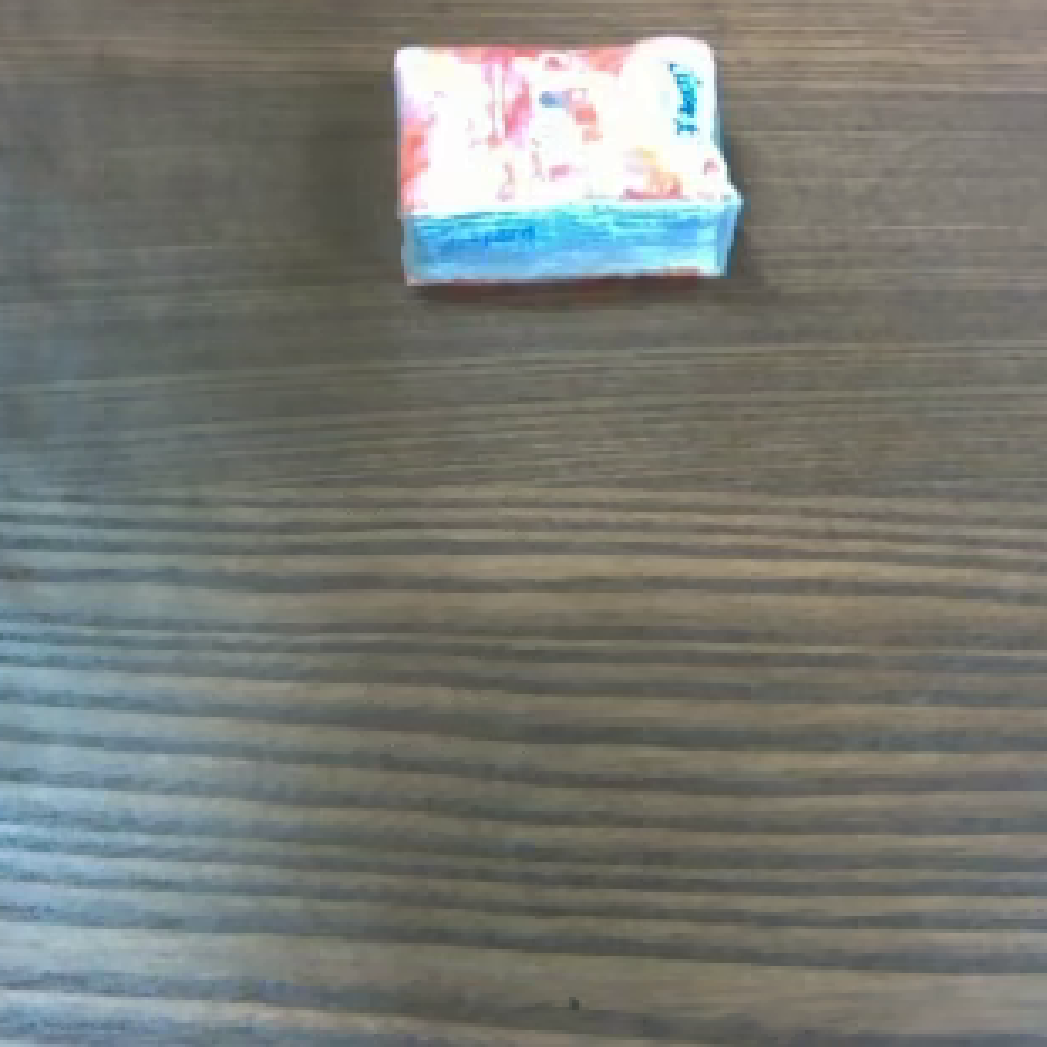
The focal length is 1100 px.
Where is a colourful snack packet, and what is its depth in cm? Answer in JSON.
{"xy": [570, 186], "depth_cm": 23.5}
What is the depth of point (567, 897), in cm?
19.9
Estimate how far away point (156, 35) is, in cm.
28.9
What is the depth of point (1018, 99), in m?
0.291
